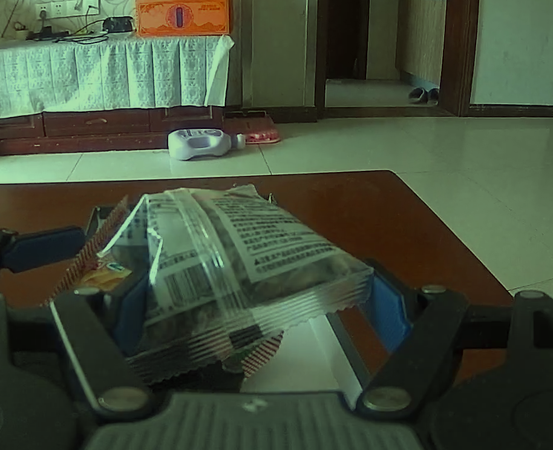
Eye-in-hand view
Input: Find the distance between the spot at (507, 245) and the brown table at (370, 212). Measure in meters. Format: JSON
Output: {"answer_m": 1.12}
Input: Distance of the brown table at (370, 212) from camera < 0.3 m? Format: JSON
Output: {"answer": false}
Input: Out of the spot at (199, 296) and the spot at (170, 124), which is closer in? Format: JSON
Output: {"answer": "spot at (199, 296)"}
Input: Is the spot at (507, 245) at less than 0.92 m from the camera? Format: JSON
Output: {"answer": false}
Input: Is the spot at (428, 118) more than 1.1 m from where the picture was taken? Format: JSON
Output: {"answer": true}
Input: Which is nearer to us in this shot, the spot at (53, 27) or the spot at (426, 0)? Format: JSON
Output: {"answer": "spot at (53, 27)"}
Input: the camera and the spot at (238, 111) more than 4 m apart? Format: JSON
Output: {"answer": false}
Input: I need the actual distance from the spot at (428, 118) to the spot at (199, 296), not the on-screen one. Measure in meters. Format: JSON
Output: {"answer_m": 2.94}
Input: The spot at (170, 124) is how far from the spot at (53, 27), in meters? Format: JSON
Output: {"answer_m": 0.99}
